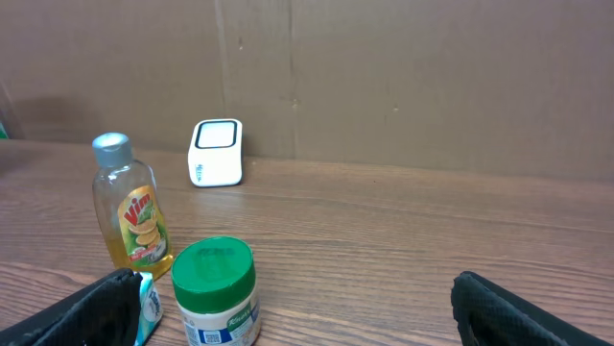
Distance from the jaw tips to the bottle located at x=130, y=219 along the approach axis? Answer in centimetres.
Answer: 18.8
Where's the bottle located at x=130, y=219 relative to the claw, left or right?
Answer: left
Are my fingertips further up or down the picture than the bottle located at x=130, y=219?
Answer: down
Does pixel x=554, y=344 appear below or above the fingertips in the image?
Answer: below
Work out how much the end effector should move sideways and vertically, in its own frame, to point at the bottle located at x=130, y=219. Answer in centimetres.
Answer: left: 17.4, down: 10.0
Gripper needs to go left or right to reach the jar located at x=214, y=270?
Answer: left
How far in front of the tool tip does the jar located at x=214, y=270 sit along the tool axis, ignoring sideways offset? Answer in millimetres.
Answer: 119
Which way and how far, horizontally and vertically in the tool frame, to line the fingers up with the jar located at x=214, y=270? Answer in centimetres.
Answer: left: 7.2, down: 10.2
